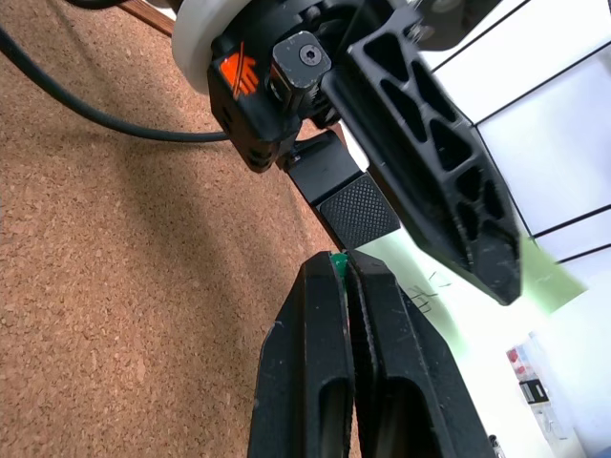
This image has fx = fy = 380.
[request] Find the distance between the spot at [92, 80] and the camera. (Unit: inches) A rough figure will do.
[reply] 7
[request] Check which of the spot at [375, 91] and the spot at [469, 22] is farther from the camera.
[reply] spot at [469, 22]
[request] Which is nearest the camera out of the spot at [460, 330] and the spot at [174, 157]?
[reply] spot at [460, 330]
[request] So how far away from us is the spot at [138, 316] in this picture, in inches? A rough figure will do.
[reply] 6
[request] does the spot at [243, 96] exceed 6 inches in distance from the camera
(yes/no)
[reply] no
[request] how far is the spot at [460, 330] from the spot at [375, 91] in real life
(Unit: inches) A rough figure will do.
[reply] 3
